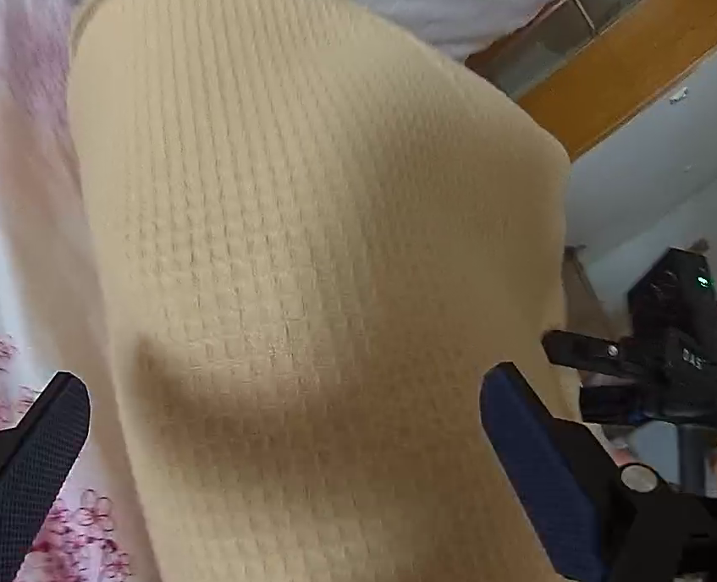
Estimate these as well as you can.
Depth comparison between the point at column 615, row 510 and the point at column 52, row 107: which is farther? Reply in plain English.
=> That would be the point at column 52, row 107.
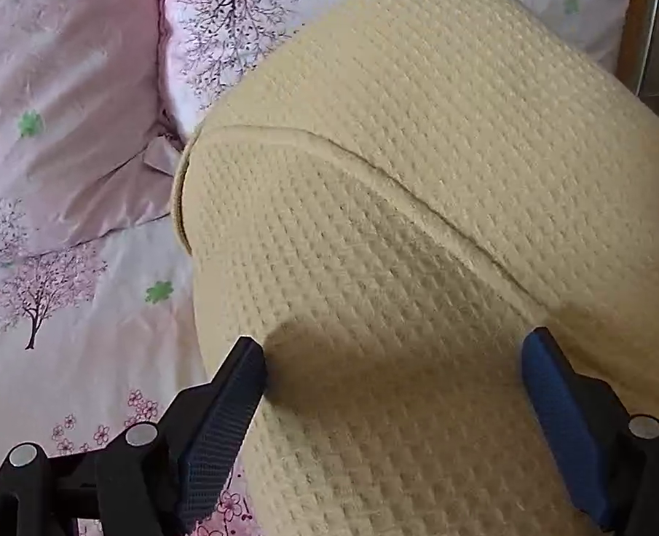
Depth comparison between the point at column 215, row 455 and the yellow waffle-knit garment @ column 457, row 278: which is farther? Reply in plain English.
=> That would be the yellow waffle-knit garment @ column 457, row 278.
